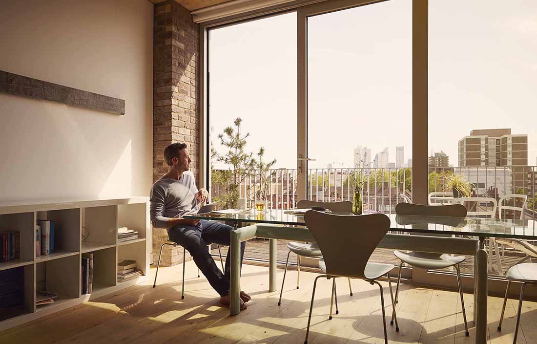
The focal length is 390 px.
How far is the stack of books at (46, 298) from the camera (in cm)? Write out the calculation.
Edge pixels: (36, 298), (57, 298)
Physical size ≈ 15.8 cm
Apparent size = 57 - 36 = 21 px
Distance = focal length · physical size / apparent size = 390 · 15.8 / 21 = 293.4 cm
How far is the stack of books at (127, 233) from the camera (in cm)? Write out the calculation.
Edge pixels: (117, 234), (138, 234)
Physical size ≈ 19.2 cm
Apparent size = 138 - 117 = 21 px
Distance = focal length · physical size / apparent size = 390 · 19.2 / 21 = 356.6 cm
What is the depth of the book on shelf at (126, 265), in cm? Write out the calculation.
Edge pixels: (117, 265), (136, 264)
Physical size ≈ 17.2 cm
Apparent size = √((136 - 117)² + (265 - 264)²) = 19 px
Distance = focal length · physical size / apparent size = 390 · 17.2 / 19 = 353.1 cm
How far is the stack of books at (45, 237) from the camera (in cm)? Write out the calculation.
Edge pixels: (45, 219), (45, 255)
Physical size ≈ 26.3 cm
Apparent size = 255 - 219 = 36 px
Distance = focal length · physical size / apparent size = 390 · 26.3 / 36 = 284.9 cm
